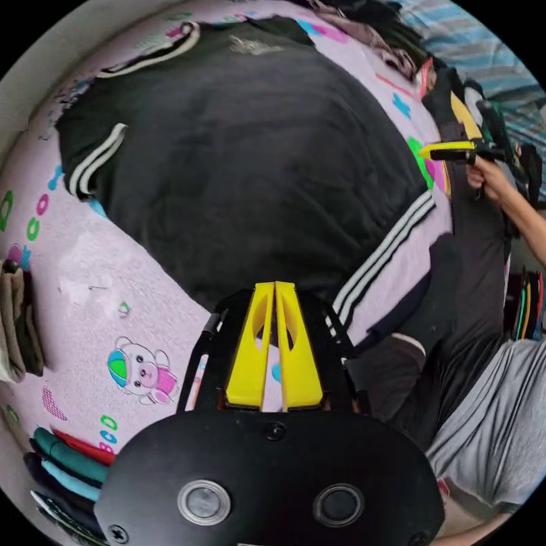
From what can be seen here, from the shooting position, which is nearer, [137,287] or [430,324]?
[137,287]

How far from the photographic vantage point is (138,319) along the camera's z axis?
26.9 cm

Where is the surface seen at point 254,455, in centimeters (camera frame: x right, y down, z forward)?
(-0.5, 4.9, 3.6)

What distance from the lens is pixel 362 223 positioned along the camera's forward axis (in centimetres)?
34.4

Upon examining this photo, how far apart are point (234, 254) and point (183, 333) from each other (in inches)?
6.32

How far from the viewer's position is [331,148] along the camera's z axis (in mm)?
329

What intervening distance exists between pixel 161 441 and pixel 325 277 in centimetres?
32.6

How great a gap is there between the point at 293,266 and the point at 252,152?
212 mm

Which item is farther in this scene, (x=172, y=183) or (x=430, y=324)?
(x=430, y=324)

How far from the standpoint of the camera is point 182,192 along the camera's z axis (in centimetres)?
27.5

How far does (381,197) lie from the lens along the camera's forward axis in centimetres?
35.2

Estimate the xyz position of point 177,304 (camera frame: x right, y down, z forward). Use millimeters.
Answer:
(-158, 50, 286)

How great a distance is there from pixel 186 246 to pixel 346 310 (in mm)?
313

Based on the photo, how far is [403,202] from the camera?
0.369 m

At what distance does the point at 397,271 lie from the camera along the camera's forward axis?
0.388 m

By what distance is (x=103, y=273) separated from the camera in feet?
0.817

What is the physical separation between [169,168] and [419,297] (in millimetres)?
595

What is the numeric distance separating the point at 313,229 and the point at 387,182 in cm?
22.7

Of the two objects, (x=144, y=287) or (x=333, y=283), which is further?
(x=333, y=283)

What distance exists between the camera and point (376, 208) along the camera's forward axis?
35.0 cm

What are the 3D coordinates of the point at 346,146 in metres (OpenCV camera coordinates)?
(0.154, -0.266, 0.335)
